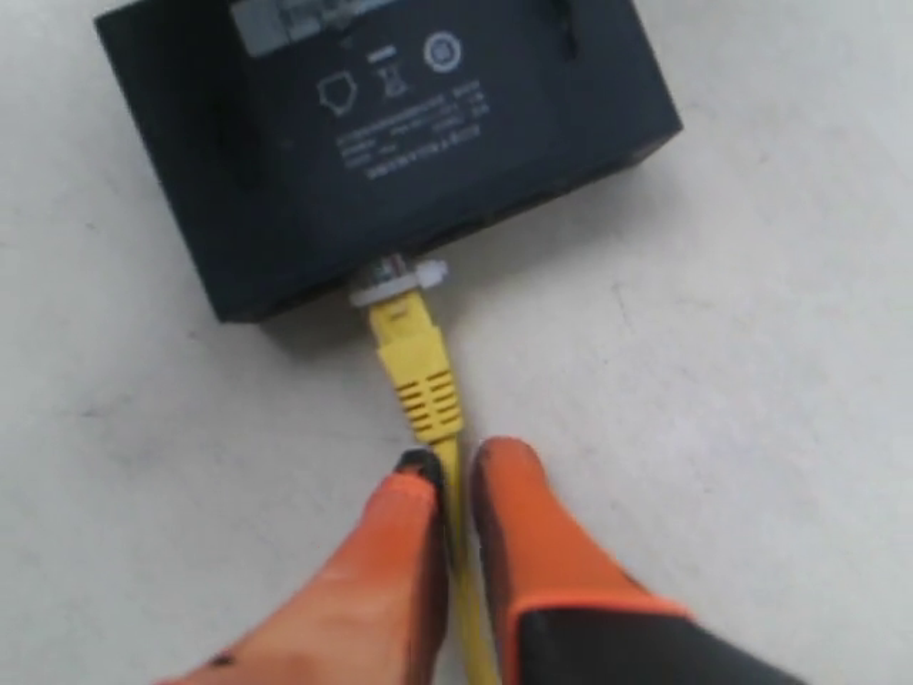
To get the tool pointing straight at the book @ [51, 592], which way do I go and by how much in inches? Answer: Not found.
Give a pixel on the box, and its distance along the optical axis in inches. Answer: [384, 130], 4.2 in
